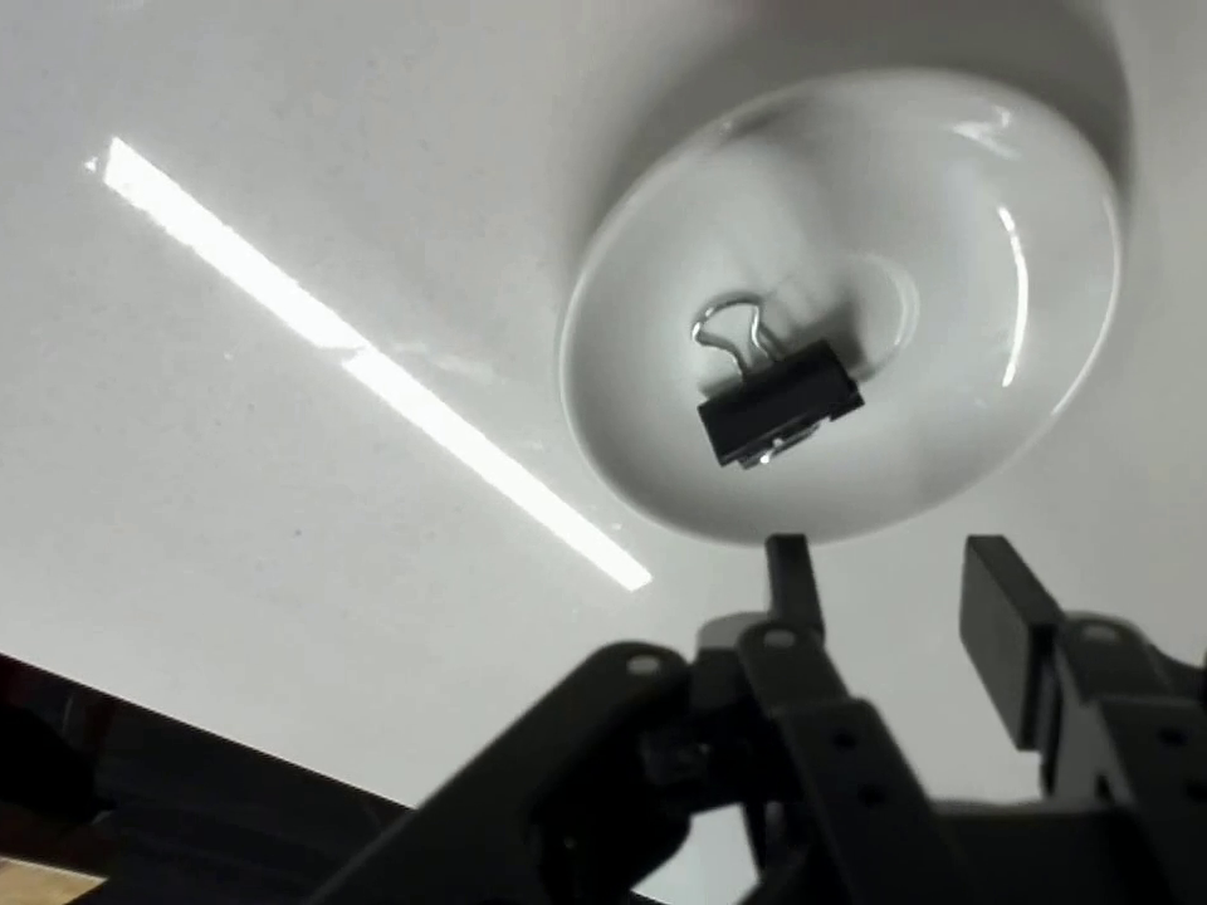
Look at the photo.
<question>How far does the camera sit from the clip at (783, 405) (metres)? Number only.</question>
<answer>0.195</answer>
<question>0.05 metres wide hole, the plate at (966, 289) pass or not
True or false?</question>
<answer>false</answer>
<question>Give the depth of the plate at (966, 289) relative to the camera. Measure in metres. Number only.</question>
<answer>0.198</answer>
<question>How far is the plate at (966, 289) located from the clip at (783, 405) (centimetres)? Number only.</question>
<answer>4.7</answer>
